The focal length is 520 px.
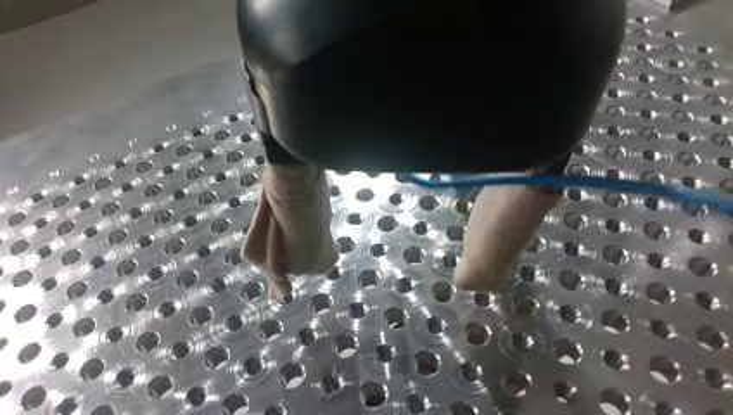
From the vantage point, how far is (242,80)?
300 mm

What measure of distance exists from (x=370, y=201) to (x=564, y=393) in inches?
4.18

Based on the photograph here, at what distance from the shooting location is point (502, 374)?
166 mm

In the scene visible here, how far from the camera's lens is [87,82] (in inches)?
12.91

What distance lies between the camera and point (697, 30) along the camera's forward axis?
0.278m

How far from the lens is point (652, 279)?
182 millimetres

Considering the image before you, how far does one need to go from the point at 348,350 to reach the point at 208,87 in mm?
190

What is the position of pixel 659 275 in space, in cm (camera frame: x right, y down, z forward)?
(9.9, 1.8, 18.3)

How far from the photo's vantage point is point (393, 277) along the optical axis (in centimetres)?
19.6

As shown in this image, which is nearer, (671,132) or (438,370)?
(438,370)

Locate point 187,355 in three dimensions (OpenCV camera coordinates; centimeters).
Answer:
(-6.5, 4.6, 18.6)

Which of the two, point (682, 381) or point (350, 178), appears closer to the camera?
point (682, 381)

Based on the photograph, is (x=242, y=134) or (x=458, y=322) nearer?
(x=458, y=322)

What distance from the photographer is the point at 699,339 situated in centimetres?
16.6

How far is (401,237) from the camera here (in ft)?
0.684

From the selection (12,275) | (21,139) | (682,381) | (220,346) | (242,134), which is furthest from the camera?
(21,139)

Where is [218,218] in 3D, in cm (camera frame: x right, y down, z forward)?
(-6.7, -0.2, 22.9)

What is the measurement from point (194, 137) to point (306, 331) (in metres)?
0.136

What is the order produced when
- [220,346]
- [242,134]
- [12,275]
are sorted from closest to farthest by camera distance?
[220,346]
[12,275]
[242,134]

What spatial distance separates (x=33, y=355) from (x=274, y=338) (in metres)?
0.090

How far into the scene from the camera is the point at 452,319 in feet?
0.596

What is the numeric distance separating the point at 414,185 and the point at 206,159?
0.104 metres

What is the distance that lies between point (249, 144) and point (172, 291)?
0.286 ft
